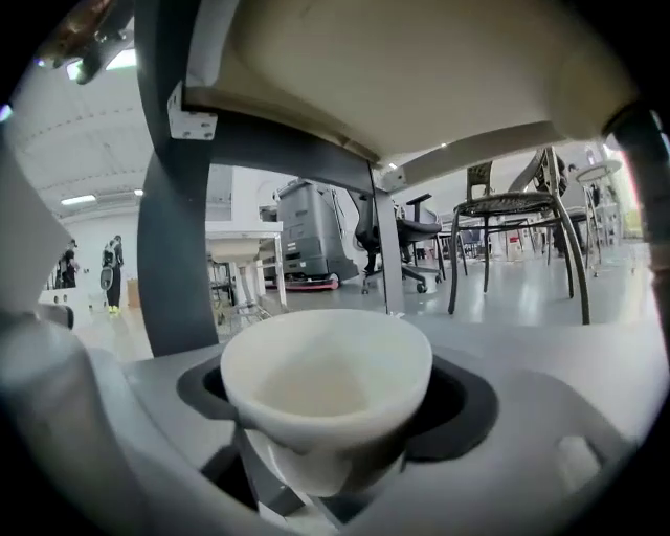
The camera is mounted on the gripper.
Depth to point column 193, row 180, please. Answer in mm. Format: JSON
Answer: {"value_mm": 115}
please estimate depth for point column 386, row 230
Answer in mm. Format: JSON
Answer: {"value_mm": 303}
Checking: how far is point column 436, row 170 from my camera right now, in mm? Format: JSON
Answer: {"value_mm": 234}
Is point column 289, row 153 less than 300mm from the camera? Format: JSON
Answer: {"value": true}
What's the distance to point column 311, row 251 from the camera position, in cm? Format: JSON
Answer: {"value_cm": 130.0}
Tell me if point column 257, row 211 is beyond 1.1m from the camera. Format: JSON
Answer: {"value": true}
